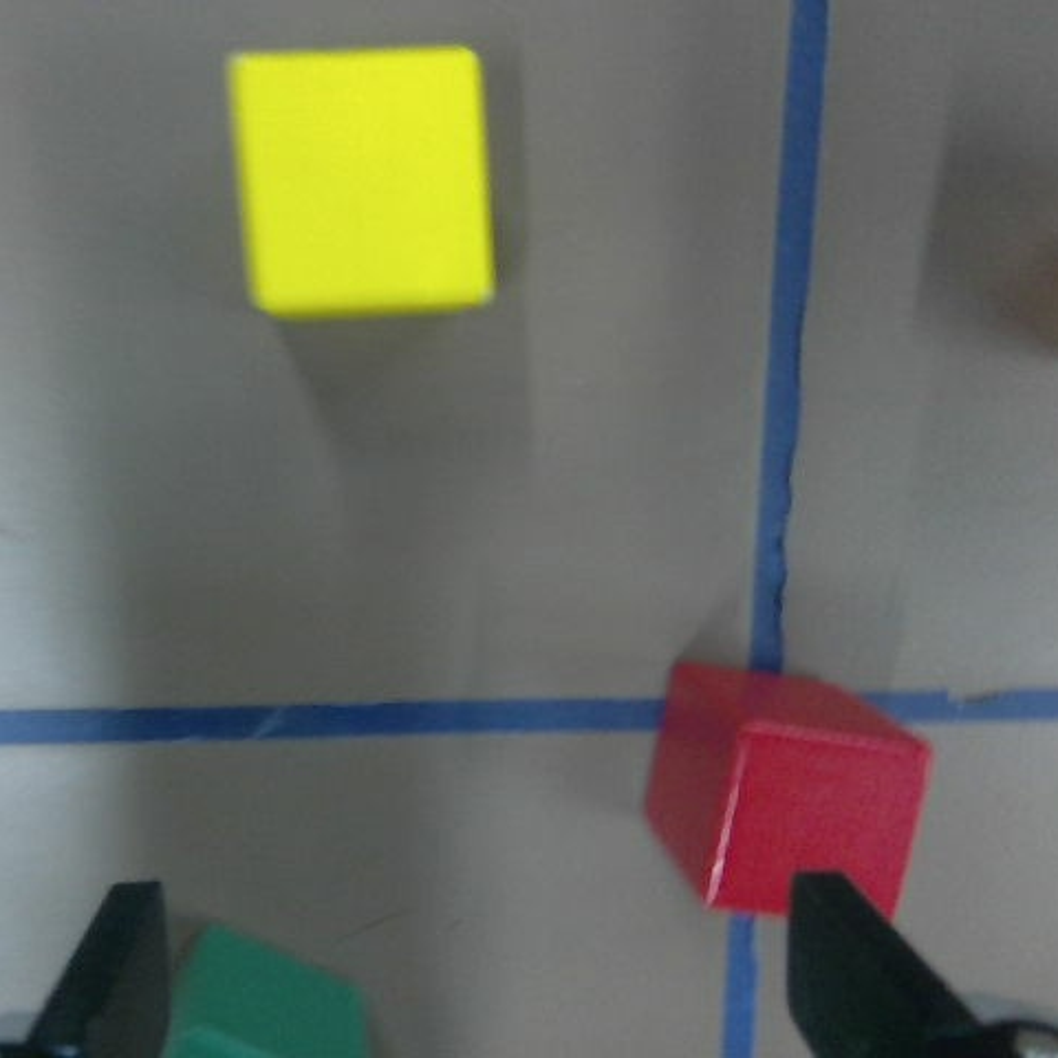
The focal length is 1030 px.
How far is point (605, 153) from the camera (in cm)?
28.0
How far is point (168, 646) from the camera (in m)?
0.301
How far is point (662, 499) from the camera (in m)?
0.304
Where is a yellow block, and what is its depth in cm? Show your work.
Position in the image: (362, 144)
Edge pixels: (355, 52), (368, 314)
Span in pixels = √((368 - 355)² + (314 - 52)²) = 262 px
True span ≈ 5.7 cm
Depth = focal length · true span / span in pixels = 1030 · 5.7 / 262 = 22.4 cm
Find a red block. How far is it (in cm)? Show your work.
Position in the image: (783, 776)
Edge pixels: (652, 770), (916, 824)
Span in pixels = √((916 - 652)² + (824 - 770)²) = 269 px
True span ≈ 7.3 cm
Depth = focal length · true span / span in pixels = 1030 · 7.3 / 269 = 28.0 cm
